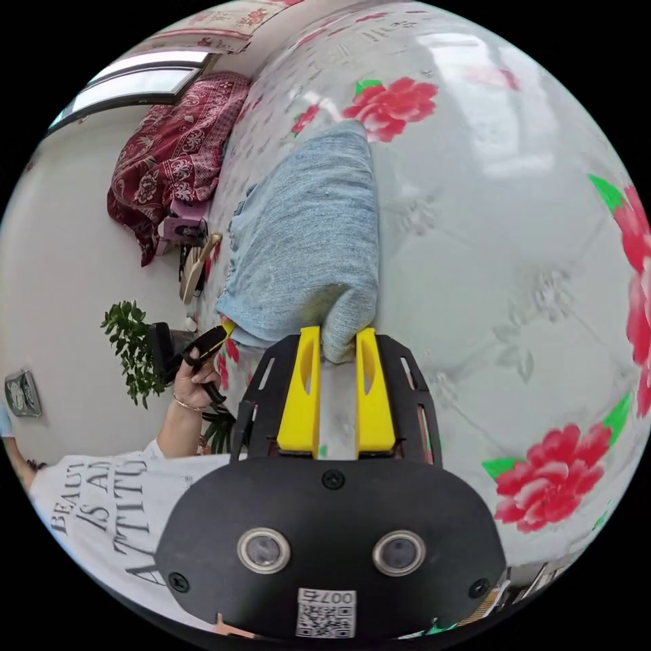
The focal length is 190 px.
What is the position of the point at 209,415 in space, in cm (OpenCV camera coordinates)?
(-67.6, 46.1, 91.6)

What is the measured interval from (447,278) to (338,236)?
0.086 m

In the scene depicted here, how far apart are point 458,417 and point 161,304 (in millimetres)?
1347

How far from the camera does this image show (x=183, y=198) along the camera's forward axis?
0.514 meters

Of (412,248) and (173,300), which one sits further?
(173,300)

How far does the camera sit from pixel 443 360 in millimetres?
129

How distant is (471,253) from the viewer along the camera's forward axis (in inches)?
4.13

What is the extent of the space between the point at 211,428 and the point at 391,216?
125.2cm

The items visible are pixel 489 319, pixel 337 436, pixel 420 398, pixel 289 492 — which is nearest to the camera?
pixel 289 492

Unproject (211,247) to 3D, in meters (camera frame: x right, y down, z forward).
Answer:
(-0.371, -0.275, 0.505)

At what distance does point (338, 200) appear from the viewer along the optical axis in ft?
0.423

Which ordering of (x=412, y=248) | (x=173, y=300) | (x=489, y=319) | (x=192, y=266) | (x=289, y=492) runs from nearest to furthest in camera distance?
1. (x=289, y=492)
2. (x=489, y=319)
3. (x=412, y=248)
4. (x=192, y=266)
5. (x=173, y=300)

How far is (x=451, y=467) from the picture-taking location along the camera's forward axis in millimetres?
123

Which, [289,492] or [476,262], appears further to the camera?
[476,262]

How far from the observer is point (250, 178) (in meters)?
0.340

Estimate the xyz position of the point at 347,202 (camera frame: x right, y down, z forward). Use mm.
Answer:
(15, -103, 129)

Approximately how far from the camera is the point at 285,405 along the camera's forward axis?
73 mm

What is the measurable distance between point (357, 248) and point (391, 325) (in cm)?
7.1

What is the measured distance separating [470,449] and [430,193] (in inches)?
8.28

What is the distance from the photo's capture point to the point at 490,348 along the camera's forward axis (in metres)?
0.104

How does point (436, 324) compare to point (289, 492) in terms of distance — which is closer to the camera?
point (289, 492)

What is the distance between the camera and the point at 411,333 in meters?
0.147

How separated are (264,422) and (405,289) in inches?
5.43
